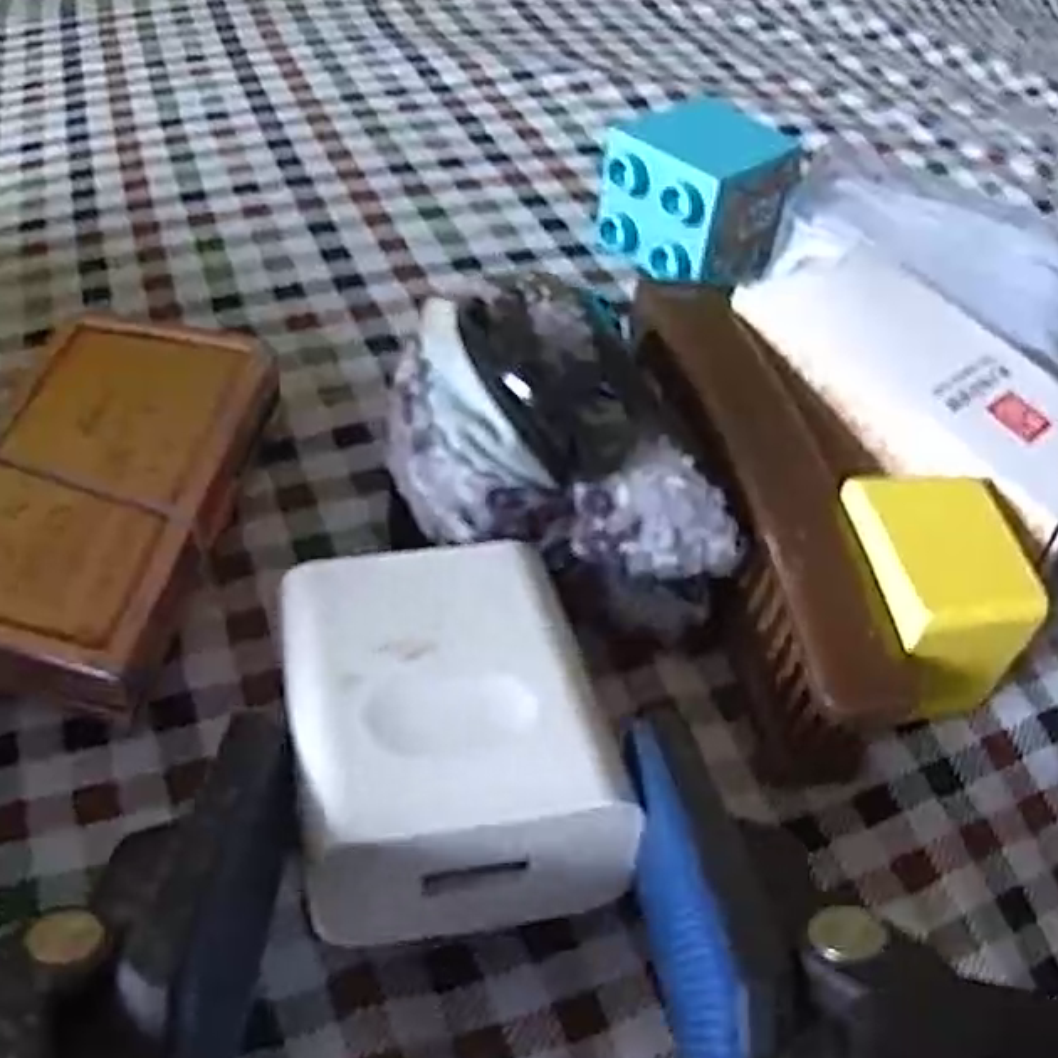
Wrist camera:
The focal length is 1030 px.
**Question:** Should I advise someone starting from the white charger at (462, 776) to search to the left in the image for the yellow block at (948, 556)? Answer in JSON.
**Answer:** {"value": "no"}

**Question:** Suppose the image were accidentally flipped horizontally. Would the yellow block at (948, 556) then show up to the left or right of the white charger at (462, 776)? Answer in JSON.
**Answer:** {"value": "left"}

